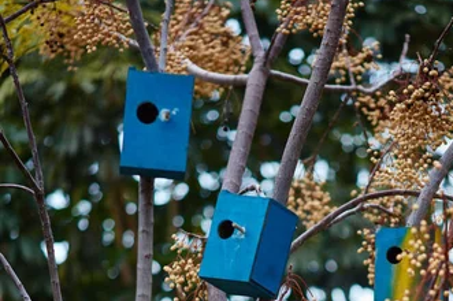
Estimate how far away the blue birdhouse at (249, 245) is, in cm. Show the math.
Opposite edges: (259, 195), (234, 295)
True size ~ 24.5 cm
Apparent size = sqrt((259 - 234)**2 + (295 - 195)**2) = 103 px
Focal length ~ 2210 px
Distance = focal length * true size / apparent size = 2210 * 24.5 / 103 = 525.7 cm
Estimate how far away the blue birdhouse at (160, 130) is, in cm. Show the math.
Opposite edges: (161, 72), (151, 177)
True size ~ 24.6 cm
Apparent size = sqrt((161 - 151)**2 + (177 - 72)**2) = 105 px
Distance = focal length * true size / apparent size = 2210 * 24.6 / 105 = 517.8 cm
